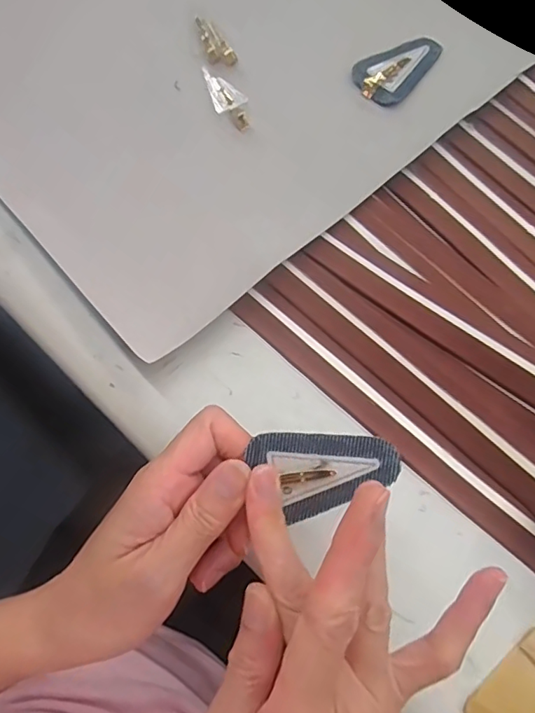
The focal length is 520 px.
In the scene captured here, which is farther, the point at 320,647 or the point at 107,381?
the point at 107,381

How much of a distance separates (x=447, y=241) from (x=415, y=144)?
7.0 cm

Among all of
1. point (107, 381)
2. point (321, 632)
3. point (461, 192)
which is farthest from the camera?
point (461, 192)

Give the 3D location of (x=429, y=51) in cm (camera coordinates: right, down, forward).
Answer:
(11.5, -21.7, 37.0)

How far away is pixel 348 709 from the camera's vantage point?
189mm

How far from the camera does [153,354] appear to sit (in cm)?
29.2

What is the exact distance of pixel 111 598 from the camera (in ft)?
0.708

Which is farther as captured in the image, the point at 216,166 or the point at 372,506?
the point at 216,166

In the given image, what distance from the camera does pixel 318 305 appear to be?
1.050 feet

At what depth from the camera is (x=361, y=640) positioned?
0.198 meters

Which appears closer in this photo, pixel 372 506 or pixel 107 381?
pixel 372 506

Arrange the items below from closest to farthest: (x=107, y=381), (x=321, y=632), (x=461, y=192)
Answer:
(x=321, y=632) < (x=107, y=381) < (x=461, y=192)

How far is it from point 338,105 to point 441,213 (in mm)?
105

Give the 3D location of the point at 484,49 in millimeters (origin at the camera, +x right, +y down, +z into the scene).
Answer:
(156, -221, 374)

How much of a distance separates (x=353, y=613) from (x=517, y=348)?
19.0 cm

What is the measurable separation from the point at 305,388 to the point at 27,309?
0.183 metres

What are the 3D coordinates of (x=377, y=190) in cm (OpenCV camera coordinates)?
(7.1, -10.7, 33.5)

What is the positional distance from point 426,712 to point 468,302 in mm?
223

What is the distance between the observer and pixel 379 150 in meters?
0.343

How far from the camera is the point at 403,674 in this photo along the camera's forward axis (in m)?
0.213

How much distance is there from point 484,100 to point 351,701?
0.363m

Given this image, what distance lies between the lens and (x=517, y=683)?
0.259 metres

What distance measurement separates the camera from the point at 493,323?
12.09 inches
